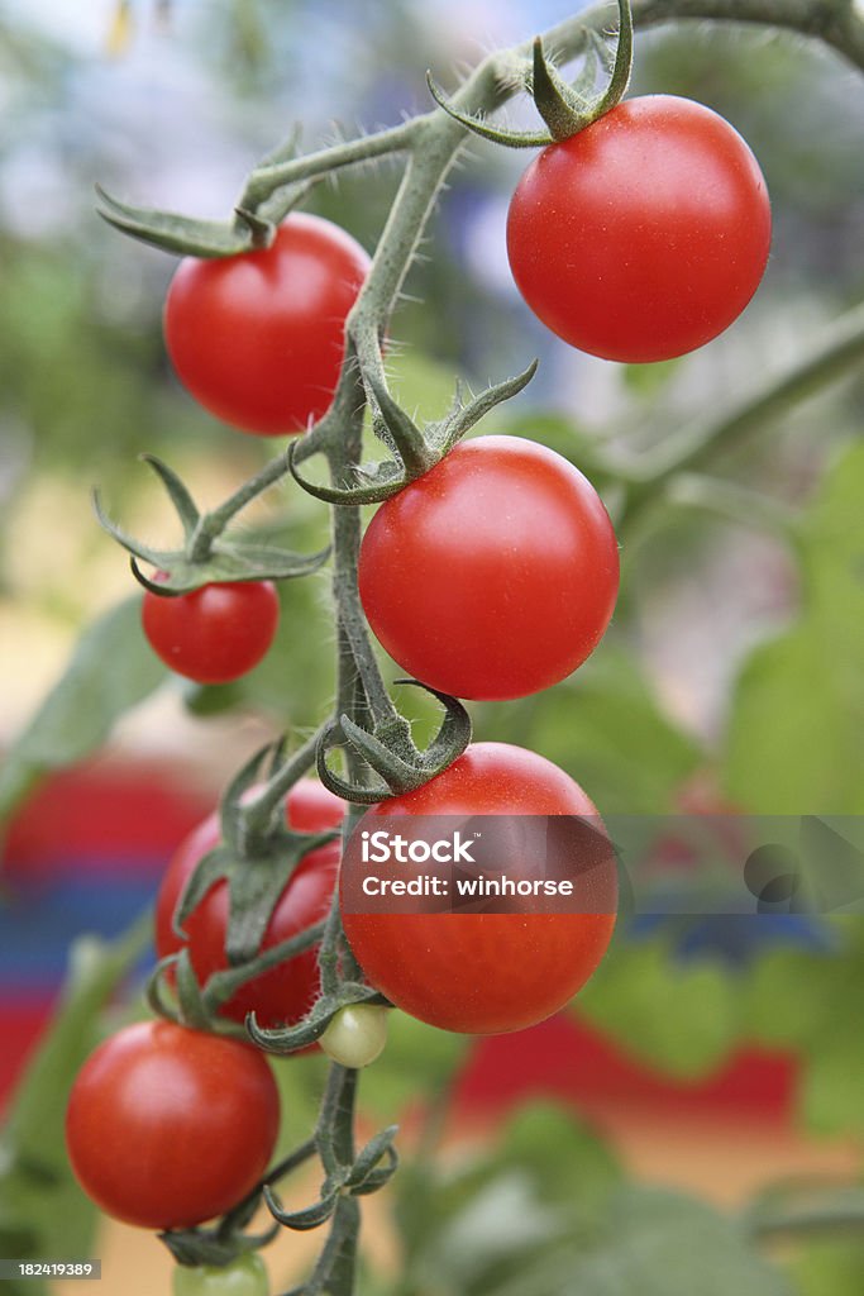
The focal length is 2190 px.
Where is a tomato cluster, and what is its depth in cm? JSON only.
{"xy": [438, 613], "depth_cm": 21.5}
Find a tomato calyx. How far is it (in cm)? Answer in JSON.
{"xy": [249, 891], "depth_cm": 24.7}
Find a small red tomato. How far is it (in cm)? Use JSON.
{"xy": [487, 942], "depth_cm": 21.8}
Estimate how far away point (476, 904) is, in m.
0.22
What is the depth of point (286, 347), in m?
0.25
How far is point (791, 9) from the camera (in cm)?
25.8
